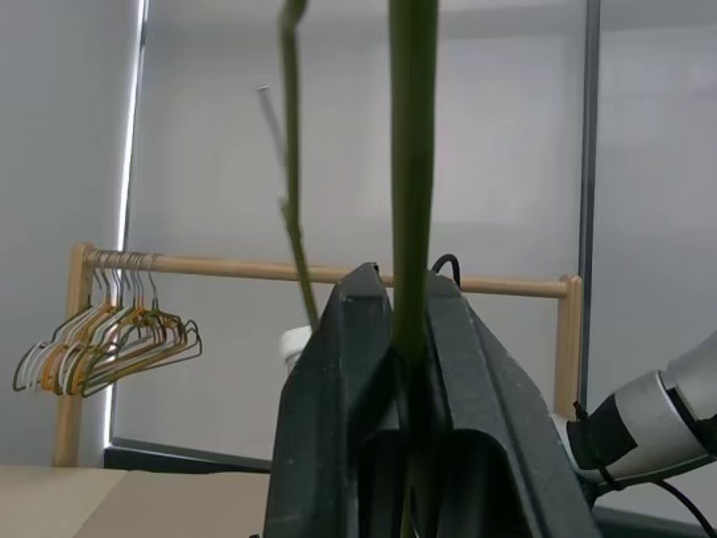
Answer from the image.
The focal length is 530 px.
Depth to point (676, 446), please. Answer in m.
0.35 m
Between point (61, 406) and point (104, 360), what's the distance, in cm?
12 cm
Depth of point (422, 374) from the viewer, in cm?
7 cm
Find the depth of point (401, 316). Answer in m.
0.07 m
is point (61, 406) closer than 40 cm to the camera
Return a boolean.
False
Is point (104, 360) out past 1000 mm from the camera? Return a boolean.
False
